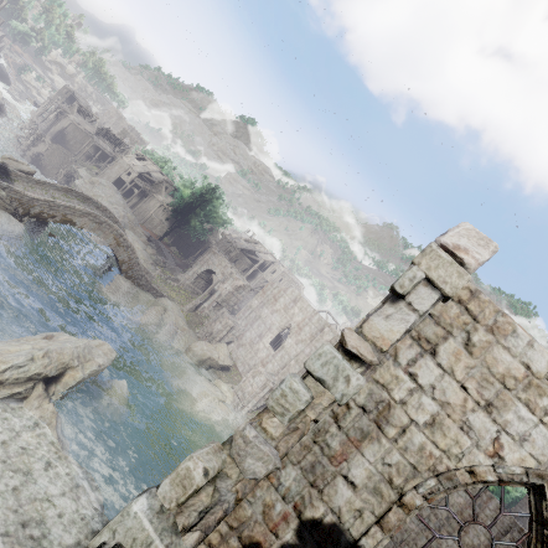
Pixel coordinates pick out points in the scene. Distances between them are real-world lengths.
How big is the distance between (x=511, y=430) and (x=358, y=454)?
6.84 feet

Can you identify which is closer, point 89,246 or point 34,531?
point 34,531

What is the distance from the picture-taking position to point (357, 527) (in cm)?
537

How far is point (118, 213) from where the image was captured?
55697mm

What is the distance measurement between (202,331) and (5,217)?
19.7 metres

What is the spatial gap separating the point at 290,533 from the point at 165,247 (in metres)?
63.2

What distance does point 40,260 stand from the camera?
1261 inches

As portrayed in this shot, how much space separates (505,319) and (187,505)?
15.6ft

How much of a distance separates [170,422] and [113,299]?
1452 centimetres

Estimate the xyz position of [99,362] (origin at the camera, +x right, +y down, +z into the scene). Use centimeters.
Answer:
(-811, 417, 1946)

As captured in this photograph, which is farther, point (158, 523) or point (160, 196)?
point (160, 196)

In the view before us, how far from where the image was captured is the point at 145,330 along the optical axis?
36.1 metres

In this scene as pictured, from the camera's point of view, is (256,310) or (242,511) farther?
(256,310)

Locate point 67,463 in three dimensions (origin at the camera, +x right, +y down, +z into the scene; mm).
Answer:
(-1574, 1455, 3217)

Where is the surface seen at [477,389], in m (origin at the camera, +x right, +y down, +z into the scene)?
(2.85, 1.62, 5.35)

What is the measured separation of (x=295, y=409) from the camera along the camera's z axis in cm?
377

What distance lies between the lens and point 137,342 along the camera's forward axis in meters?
33.1

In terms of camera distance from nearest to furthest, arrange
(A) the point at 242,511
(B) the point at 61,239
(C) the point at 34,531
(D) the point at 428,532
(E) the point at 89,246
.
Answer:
(C) the point at 34,531 < (A) the point at 242,511 < (D) the point at 428,532 < (B) the point at 61,239 < (E) the point at 89,246

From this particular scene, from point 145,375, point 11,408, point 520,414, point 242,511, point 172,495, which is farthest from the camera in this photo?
point 145,375

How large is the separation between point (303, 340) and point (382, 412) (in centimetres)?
3259

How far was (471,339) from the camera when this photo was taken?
5.50m

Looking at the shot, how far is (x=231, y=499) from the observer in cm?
311

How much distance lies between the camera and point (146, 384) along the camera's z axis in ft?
94.9
